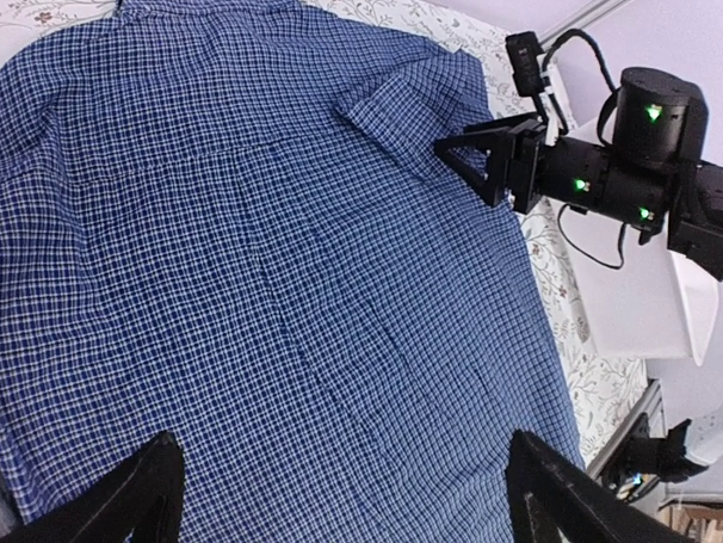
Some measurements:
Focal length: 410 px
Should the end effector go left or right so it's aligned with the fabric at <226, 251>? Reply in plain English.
Left, judging by the image.

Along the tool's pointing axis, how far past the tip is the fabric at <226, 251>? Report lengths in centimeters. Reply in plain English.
Roughly 19.0 cm ahead of the tips.

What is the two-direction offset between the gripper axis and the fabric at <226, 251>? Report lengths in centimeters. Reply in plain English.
The gripper should go 8.4 cm left and 3.3 cm down.

